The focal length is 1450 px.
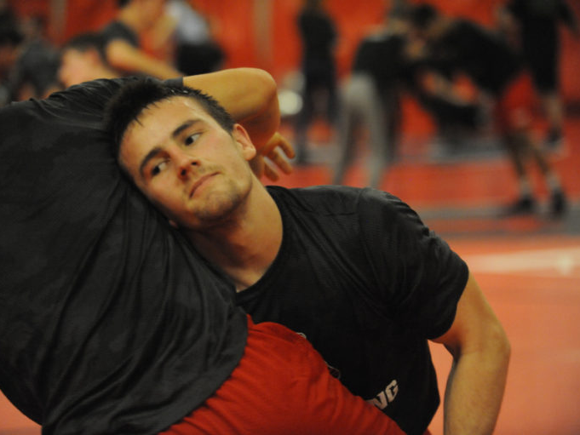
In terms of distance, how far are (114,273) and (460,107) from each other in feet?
40.5

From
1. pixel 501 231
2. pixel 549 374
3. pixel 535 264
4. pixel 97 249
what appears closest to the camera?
pixel 97 249

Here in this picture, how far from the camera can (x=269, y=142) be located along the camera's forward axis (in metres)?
3.75

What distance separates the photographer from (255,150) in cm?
336

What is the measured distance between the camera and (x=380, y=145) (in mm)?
10690

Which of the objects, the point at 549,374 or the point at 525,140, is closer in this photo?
the point at 549,374

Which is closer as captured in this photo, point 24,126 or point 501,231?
point 24,126

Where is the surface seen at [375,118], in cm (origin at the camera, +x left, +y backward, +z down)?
(-63, -1081, -73)

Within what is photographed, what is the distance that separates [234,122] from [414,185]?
35.3 ft

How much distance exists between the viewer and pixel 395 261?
2.76m

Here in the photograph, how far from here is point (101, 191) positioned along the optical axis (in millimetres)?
2645

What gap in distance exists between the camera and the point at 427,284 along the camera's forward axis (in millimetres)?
2767

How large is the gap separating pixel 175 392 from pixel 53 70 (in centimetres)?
643

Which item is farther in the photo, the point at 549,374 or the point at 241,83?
the point at 549,374

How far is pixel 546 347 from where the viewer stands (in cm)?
556

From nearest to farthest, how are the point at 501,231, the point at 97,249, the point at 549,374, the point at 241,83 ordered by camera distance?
1. the point at 97,249
2. the point at 241,83
3. the point at 549,374
4. the point at 501,231

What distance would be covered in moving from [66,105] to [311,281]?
1.94ft

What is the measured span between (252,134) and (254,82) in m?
0.28

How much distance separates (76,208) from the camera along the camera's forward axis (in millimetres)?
2579

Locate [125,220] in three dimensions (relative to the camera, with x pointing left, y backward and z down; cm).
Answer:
(30, -265, 0)

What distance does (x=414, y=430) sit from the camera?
3.19m

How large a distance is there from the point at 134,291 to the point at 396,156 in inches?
582

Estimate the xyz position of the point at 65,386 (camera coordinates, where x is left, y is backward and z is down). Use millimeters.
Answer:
(383, -2475, 289)
